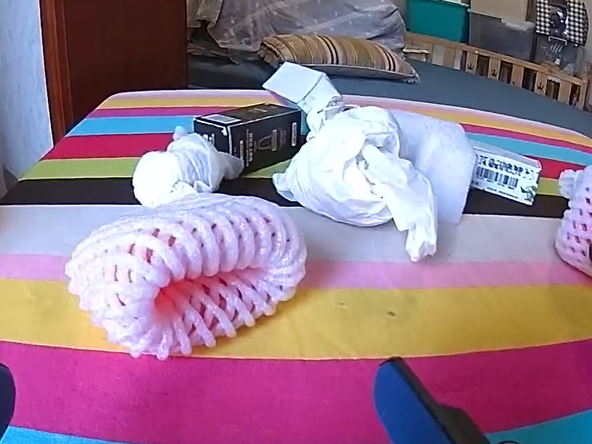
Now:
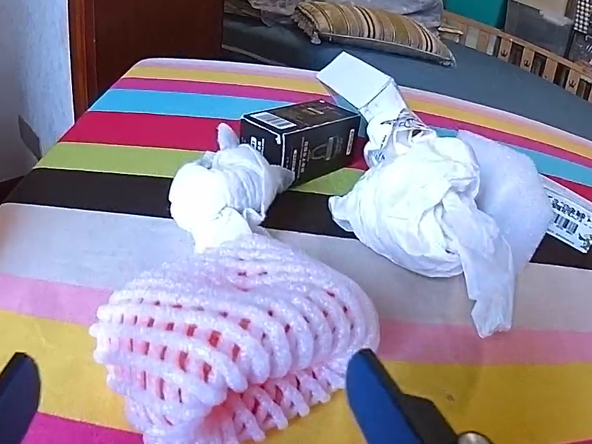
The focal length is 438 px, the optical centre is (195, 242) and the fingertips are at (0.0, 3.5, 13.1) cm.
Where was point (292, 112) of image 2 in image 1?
[238, 112]
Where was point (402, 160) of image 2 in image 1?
[326, 127]
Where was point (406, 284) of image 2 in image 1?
[344, 234]
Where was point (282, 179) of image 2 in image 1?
[231, 164]
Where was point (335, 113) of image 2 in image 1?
[278, 110]
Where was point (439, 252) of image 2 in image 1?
[364, 194]
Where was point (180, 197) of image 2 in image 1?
[140, 179]
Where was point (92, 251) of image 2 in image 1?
[70, 231]
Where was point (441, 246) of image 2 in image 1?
[367, 190]
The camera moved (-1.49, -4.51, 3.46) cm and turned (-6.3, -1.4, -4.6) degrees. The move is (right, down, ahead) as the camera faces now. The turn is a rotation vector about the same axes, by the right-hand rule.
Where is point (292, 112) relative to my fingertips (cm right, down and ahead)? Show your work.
Match in image 1: (238, 112)
Lens distortion: small
Corrected for the turn = (238, 112) rotated by (6.3, 1.4, 4.6) degrees = (263, 62)
Shift in y = 62 - 112 = -50 px
Pixels from centre = 62 - 242 = -180 px
Depth = (focal length · move down - pixels from centre · move ahead) / shift = (438 · (-4.51) - (-180) · 3.46) / (-50) = (-1975.38 - (-622.8)) / (-50) = -1352.58 / (-50) = 27.1 cm
Right of the camera ≈ 6.3 cm
Down from the camera ≈ -8.4 cm
From the fingertips = (right, down, depth) - fingertips = (6.3, -8.4, 27.1) - (0.0, 3.5, 13.1) = (6.3, -11.9, 14.0) cm
If I closed now, would that point be between the fingertips? no
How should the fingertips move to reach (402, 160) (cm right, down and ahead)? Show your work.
Match in image 1: (326, 127)
Lens distortion: large, but it has little effect on this depth
Corrected for the turn = (326, 127) rotated by (6.3, 1.4, 4.6) degrees = (354, 85)
Shift in y = 85 - 160 = -75 px
Pixels from centre = 85 - 242 = -157 px
Depth = (focal length · move down - pixels from centre · move ahead) / shift = (438 · (-4.51) - (-157) · 3.46) / (-75) = (-1975.38 - (-543.22)) / (-75) = -1432.16 / (-75) = 19.1 cm
Right of the camera ≈ 9.9 cm
Down from the camera ≈ -3.9 cm
From the fingertips = (right, down, depth) - fingertips = (9.9, -3.9, 19.1) - (0.0, 3.5, 13.1) = (9.9, -7.4, 6.0) cm
If I closed now, would that point be between the fingertips? no
